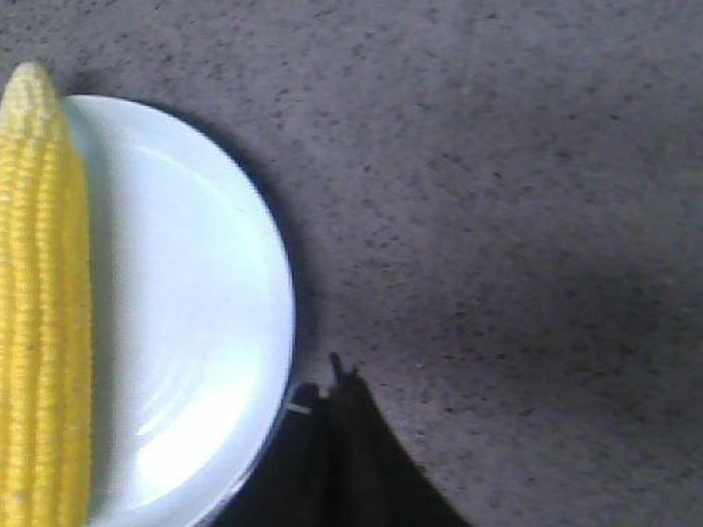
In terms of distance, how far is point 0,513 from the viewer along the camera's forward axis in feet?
0.773

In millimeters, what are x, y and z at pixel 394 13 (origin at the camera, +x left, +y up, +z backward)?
(-18, 105, -291)

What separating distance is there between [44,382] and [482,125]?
0.193 metres

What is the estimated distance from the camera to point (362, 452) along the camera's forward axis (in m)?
0.089

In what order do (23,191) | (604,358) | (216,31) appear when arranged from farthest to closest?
1. (216,31)
2. (604,358)
3. (23,191)

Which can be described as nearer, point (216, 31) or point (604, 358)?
point (604, 358)

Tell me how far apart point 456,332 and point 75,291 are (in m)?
0.147

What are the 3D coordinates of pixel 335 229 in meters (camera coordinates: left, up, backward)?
(0.007, 0.014, -0.286)

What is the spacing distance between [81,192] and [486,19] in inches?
7.01

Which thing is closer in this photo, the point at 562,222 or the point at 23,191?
the point at 23,191

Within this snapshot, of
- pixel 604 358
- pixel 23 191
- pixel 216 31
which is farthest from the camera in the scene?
pixel 216 31

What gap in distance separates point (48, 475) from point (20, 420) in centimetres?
2.2

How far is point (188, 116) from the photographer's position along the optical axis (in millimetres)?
294

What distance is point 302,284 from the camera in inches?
11.23

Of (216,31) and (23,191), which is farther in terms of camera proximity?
(216,31)

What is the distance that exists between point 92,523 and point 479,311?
173mm

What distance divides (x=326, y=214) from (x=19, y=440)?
14.1 cm

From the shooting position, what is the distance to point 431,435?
0.906 feet

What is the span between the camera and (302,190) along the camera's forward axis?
288 millimetres

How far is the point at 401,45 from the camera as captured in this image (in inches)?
11.40

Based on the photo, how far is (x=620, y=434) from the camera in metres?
0.272

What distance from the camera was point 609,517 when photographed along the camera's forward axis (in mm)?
270

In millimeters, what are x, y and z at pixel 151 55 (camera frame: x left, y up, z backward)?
(87, 90, -297)
